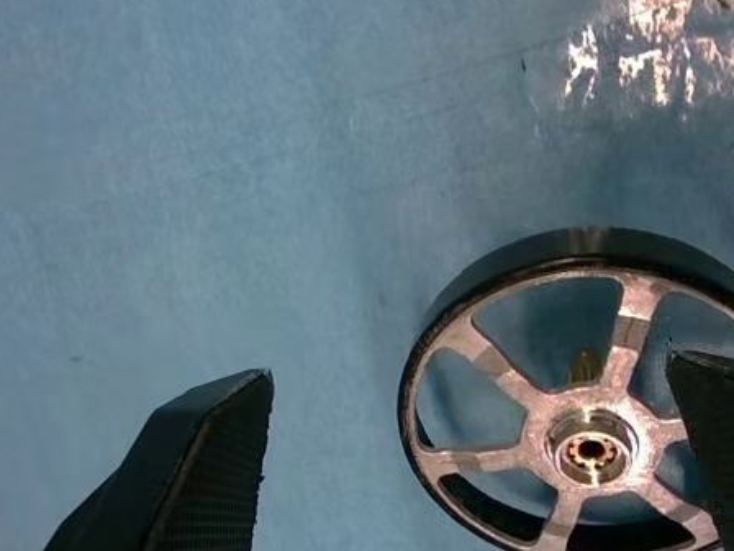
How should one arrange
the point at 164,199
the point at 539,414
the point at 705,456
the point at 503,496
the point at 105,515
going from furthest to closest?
1. the point at 164,199
2. the point at 503,496
3. the point at 539,414
4. the point at 705,456
5. the point at 105,515

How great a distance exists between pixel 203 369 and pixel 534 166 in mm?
131

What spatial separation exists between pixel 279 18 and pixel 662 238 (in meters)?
0.113

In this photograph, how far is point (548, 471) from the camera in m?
0.135

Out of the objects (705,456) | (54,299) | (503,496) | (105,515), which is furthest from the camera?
(54,299)

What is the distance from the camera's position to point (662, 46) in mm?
136

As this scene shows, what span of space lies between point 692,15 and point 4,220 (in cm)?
23.6

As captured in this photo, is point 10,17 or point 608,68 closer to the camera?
point 608,68

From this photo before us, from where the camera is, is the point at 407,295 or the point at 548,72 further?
the point at 407,295

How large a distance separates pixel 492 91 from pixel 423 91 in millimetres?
18

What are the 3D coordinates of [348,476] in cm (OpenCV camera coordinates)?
(-0.6, 6.5, 20.9)

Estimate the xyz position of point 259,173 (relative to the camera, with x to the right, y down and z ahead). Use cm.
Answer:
(-3.1, -3.0, 19.1)

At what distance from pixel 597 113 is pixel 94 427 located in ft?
0.715

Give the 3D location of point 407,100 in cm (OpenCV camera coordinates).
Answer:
(1.0, -4.4, 16.5)

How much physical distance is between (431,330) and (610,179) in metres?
0.056

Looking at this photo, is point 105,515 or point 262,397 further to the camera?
point 262,397

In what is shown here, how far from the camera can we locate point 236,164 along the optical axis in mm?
194

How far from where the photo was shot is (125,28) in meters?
0.199

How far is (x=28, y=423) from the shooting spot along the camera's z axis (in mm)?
278

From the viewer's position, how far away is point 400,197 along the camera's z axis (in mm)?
173

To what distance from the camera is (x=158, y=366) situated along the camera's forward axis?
232 mm

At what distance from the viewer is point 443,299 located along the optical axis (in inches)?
5.55

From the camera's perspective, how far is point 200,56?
18.9 cm
